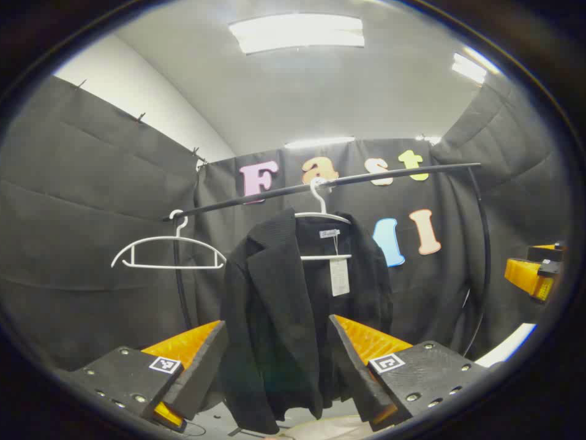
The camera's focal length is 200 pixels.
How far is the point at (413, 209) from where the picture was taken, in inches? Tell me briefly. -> The point at (413, 209) is at a depth of 39.3 inches.
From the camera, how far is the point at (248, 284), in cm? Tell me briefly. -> The depth of the point at (248, 284) is 29.0 centimetres.
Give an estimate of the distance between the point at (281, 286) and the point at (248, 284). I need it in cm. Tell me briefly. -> Measured in 3D, the distance from the point at (281, 286) to the point at (248, 284) is 5.3 centimetres.
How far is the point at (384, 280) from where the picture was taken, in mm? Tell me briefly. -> Along the camera's viewing axis, the point at (384, 280) is 416 millimetres out.
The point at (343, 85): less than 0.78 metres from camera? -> nope
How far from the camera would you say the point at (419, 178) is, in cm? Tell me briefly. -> In camera coordinates, the point at (419, 178) has a depth of 104.1 centimetres.
